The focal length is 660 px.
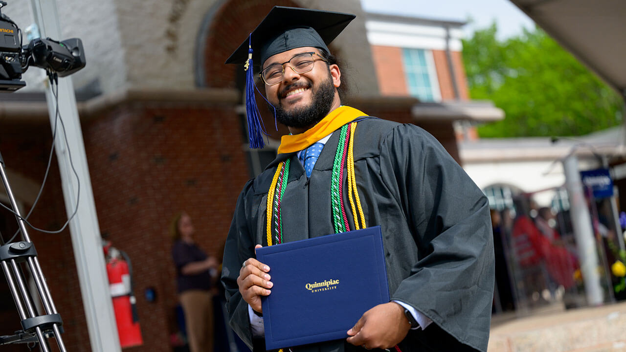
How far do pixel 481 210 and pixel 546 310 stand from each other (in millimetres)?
7403

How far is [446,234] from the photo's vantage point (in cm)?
194

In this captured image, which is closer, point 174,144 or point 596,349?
point 596,349

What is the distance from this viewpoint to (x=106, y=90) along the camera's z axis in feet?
25.4

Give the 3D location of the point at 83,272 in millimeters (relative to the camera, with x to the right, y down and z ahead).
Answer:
(-1291, 540, 3734)

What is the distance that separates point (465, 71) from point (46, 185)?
87.9ft

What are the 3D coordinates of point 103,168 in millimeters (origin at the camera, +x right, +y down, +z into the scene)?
(-2424, -88, 7699)

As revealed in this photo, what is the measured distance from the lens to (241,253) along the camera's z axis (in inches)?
93.2

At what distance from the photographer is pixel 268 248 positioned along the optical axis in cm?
202

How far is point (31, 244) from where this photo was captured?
2.69m

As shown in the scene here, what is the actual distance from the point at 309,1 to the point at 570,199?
4.42 metres

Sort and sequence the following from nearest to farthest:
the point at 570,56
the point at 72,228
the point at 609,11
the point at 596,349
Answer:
1. the point at 72,228
2. the point at 596,349
3. the point at 609,11
4. the point at 570,56

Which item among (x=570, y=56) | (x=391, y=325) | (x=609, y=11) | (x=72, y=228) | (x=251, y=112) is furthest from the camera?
(x=570, y=56)

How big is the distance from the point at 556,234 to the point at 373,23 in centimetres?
1211

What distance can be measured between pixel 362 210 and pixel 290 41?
0.71 metres

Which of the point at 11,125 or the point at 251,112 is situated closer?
the point at 251,112

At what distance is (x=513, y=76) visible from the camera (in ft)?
101

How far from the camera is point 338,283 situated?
196cm

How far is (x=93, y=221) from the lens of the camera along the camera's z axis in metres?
3.79

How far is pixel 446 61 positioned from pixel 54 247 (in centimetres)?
1762

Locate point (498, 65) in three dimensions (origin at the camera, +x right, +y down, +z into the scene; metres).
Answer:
(8.81, -5.26, 31.53)

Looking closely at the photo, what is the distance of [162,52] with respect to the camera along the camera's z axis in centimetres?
782

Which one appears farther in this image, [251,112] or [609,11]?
[609,11]
